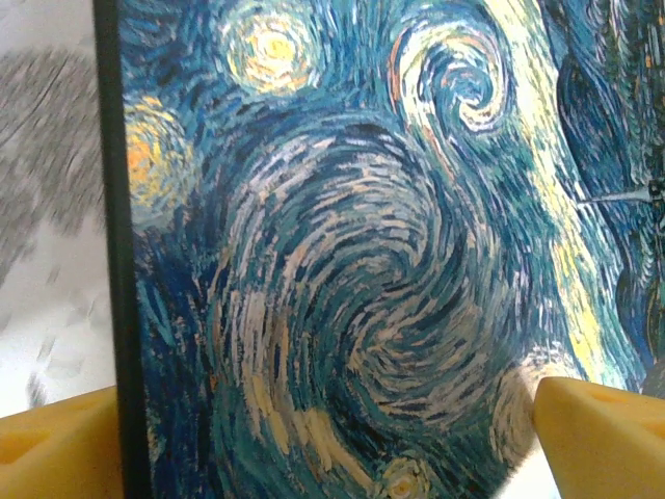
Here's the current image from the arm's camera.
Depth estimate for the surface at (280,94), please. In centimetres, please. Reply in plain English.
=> The surface at (280,94) appears at a camera distance of 8 centimetres.
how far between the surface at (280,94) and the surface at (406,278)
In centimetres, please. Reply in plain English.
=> Between the surface at (280,94) and the surface at (406,278), the distance is 4 centimetres.
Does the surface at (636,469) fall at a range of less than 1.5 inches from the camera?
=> No.
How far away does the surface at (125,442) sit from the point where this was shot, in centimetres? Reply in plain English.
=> The depth of the surface at (125,442) is 7 centimetres.
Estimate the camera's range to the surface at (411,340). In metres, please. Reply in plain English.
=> The camera is separated from the surface at (411,340) by 0.08 metres.
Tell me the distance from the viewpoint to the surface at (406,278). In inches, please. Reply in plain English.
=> In camera coordinates, the surface at (406,278) has a depth of 3 inches.
